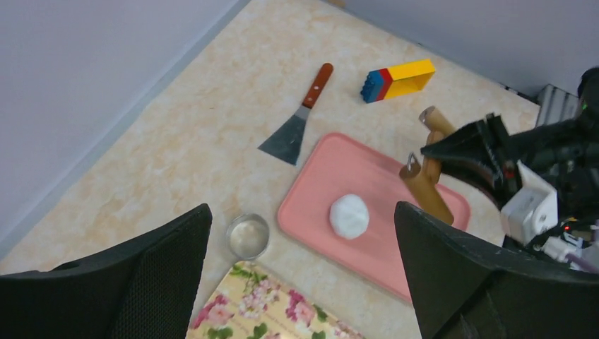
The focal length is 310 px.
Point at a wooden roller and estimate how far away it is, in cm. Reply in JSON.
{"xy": [414, 178], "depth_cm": 37.1}
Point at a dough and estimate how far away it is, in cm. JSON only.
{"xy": [348, 217], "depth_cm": 50.2}
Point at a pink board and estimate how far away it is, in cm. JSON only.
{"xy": [348, 169], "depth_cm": 57.2}
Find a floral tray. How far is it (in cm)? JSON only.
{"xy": [256, 308], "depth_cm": 46.6}
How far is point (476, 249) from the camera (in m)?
0.087
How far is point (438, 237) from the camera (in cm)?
9.9
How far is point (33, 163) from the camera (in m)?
0.461
